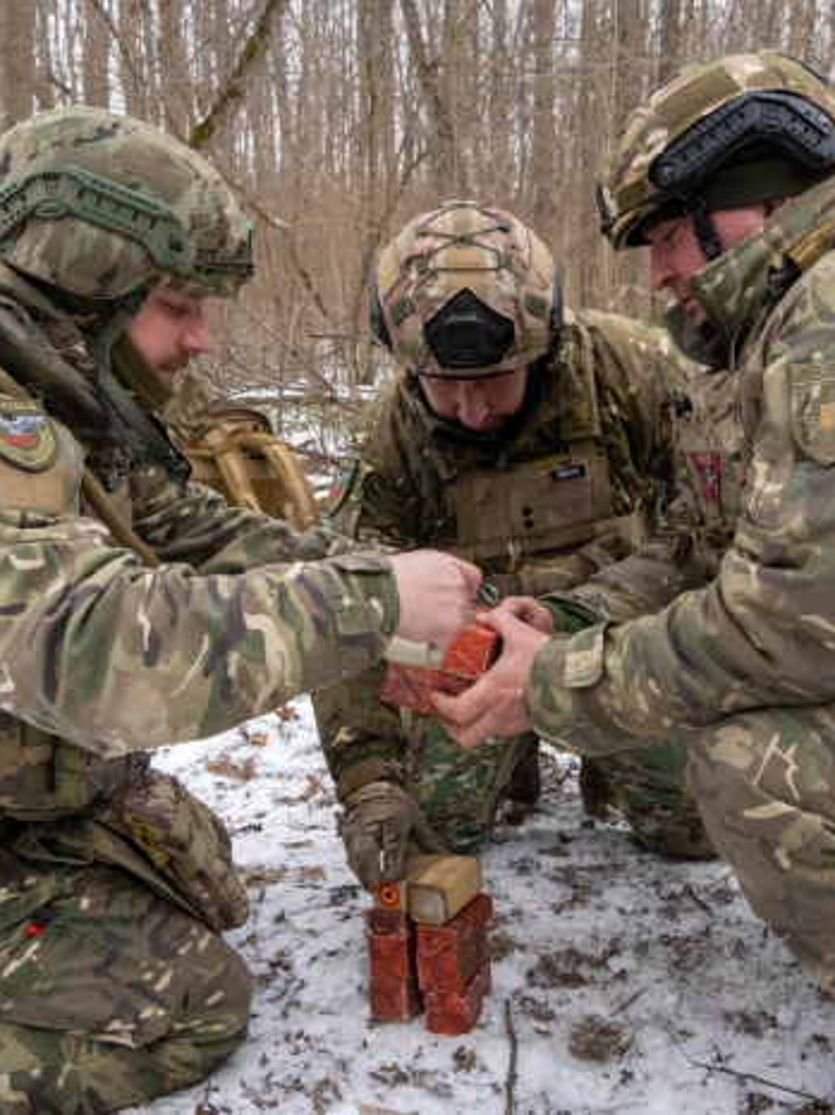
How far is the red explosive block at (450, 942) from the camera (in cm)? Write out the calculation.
Endpoints: (488, 895), (421, 990)
Physical size ≈ 26.6 cm
Size in pixels = √((488 - 421)² + (990 - 895)²) = 116 px
Focal length ≈ 1050 px
Depth = focal length × physical size / size in pixels = 1050 × 26.6 / 116 = 240.8 cm
